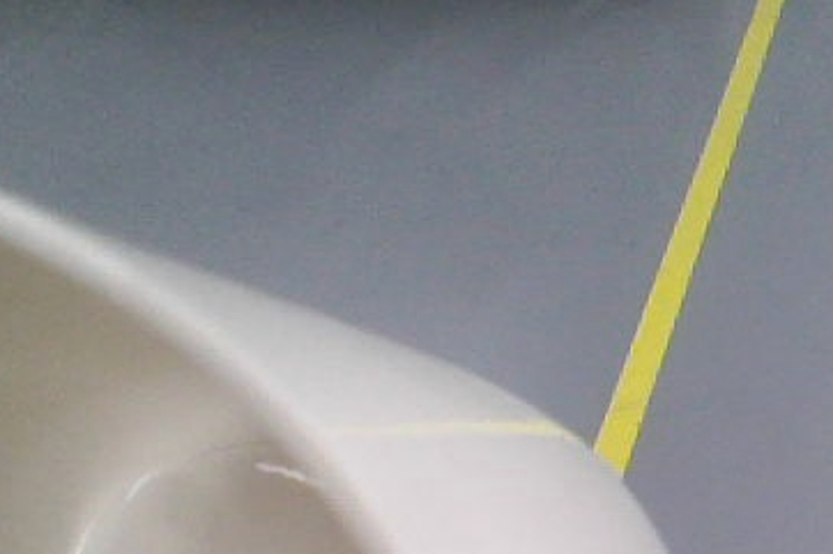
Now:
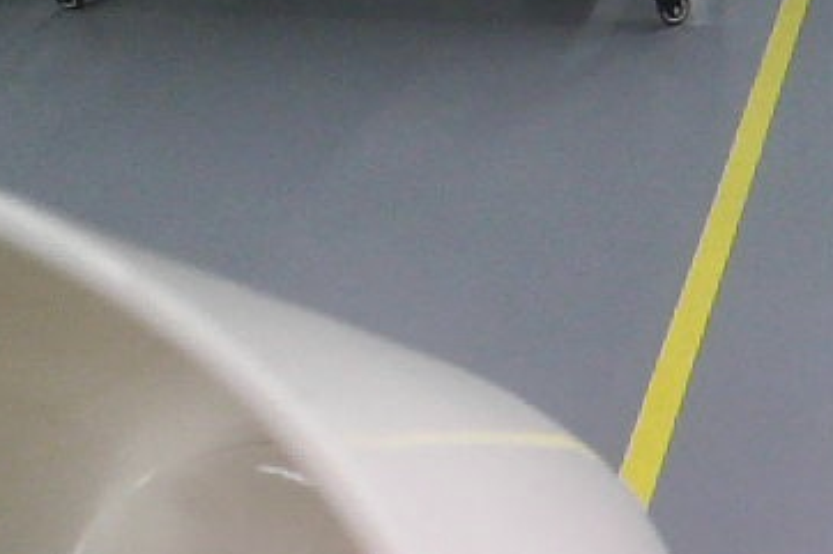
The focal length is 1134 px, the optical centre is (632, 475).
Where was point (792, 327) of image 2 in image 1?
[774, 229]
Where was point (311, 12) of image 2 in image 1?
out of view
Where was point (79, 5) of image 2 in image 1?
out of view
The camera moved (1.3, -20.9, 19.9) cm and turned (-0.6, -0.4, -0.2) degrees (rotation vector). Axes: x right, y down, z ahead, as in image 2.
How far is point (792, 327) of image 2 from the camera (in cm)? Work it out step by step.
Match in image 1: (774, 229)
Lens distortion: small
With the camera's turn undone = (774, 229) rotated by (0.6, 0.4, 0.2) degrees = (783, 217)
Parallax in y = 217 - 327 = -110 px
Pixels from centre = 217 - 475 = -258 px
Depth = (focal length * move down - pixels from centre * move ahead) / parallax = (1134 * (-20.9) - (-258) * 19.9) / (-110) = (-23700.6 - (-5134.2)) / (-110) = -18566.4 / (-110) = 168.8 cm
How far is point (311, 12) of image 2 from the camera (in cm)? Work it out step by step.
Match in image 1: out of view, so can't triangulate
Estimated depth ≈ 251.7 cm
